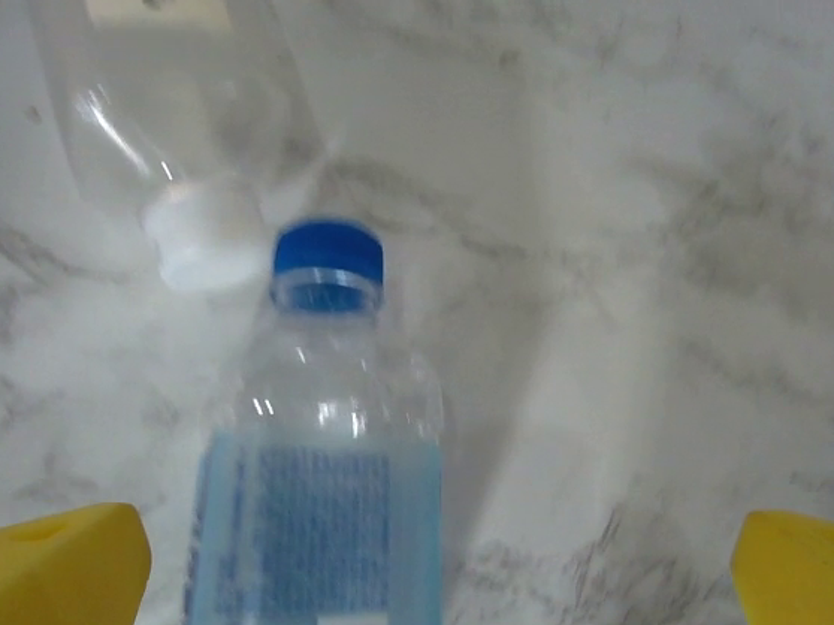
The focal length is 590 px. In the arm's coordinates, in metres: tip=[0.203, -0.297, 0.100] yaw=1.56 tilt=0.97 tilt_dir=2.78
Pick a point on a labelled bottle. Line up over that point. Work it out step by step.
Labelled bottle: pixel (311, 601)
Spot straight below the gripper: (345, 551)
Error right in the image ≈ -0.008 m
Error up in the image ≈ -0.011 m
Image right, in the arm's axes = (cos(yaw), sin(yaw)) = (cos(1.56), sin(1.56)) = (0.011, 1.000)
Image up, in the arm's axes = (-sin(yaw), cos(yaw)) = (-1.000, 0.011)
Move = error right * image right + error up * image up = -0.008 * (0.011, 1.000) + (-0.011) * (-1.000, 0.011) = (0.011, -0.008) m
Goal = tip + move = (0.203, -0.297) + (0.011, -0.008) = (0.214, -0.305) m
Length of the move = sqrt(0.011^2 + (-0.008)^2) = 0.014 m
Lined up before the move (within 0.02 m)? 0.014 < 0.02, so yes
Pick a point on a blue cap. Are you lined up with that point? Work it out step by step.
Blue cap: pixel (341, 245)
Spot straight below the gripper: (345, 551)
Error right in the image ≈ -0.007 m
Error up in the image ≈ 0.081 m
Image right, in the arm's axes = (cos(yaw), sin(yaw)) = (cos(1.56), sin(1.56)) = (0.011, 1.000)
Image up, in the arm's axes = (-sin(yaw), cos(yaw)) = (-1.000, 0.011)
Move = error right * image right + error up * image up = -0.007 * (0.011, 1.000) + 0.081 * (-1.000, 0.011) = (-0.081, -0.006) m
Goal = tip + move = (0.203, -0.297) + (-0.081, -0.006) = (0.122, -0.303) m
Length of the move = sqrt((-0.081)^2 + (-0.006)^2) = 0.081 m
Lined up (within 0.02 m)? 0.081 >= 0.02, so no
